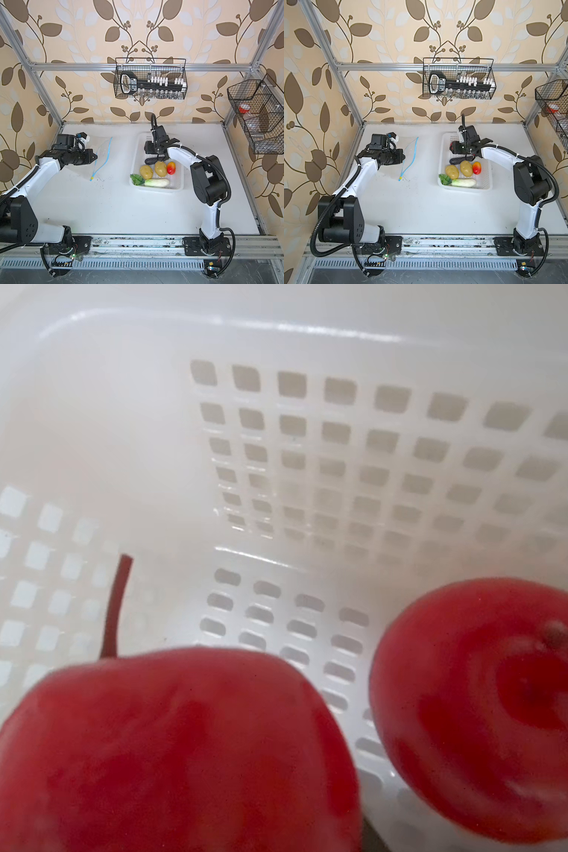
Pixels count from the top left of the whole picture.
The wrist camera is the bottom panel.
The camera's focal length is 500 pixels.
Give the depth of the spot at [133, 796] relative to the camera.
Roughly 6.1 centimetres from the viewpoint.
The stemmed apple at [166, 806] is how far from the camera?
Somewhere near 6.2 centimetres.
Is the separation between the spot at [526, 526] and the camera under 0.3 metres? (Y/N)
Y
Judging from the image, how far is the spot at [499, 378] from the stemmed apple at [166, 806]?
About 8.8 centimetres, straight-line.
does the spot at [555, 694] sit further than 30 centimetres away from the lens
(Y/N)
N
